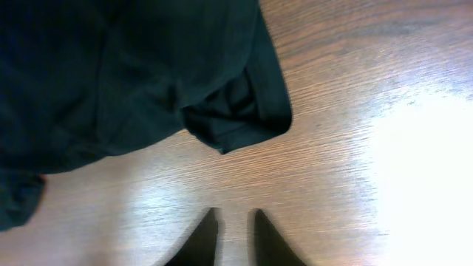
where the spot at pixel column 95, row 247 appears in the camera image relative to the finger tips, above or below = below
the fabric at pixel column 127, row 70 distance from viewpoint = 21.0 cm
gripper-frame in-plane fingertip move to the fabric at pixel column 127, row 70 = 9.5 cm left, 3.3 cm up
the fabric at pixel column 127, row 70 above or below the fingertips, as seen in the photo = above
